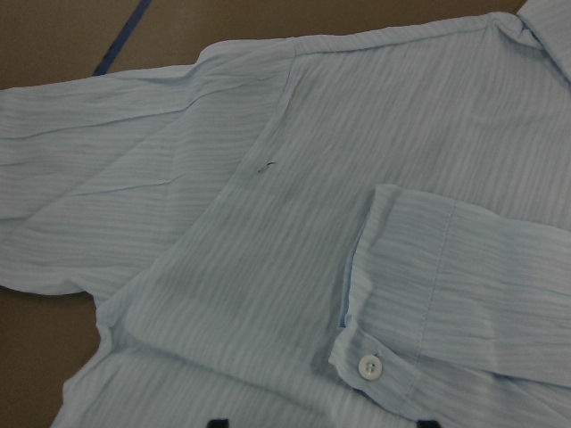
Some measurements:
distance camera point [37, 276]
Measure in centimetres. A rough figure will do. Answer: 27 cm
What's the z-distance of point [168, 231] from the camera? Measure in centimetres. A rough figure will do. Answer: 26 cm
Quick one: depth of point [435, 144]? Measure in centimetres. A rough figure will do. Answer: 26 cm
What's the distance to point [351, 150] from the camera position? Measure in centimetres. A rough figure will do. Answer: 26 cm
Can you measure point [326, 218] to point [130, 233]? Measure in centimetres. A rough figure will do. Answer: 13 cm
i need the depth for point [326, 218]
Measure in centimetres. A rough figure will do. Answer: 25 cm
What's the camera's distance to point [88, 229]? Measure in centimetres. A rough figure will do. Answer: 27 cm
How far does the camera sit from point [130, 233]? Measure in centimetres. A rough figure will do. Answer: 27 cm
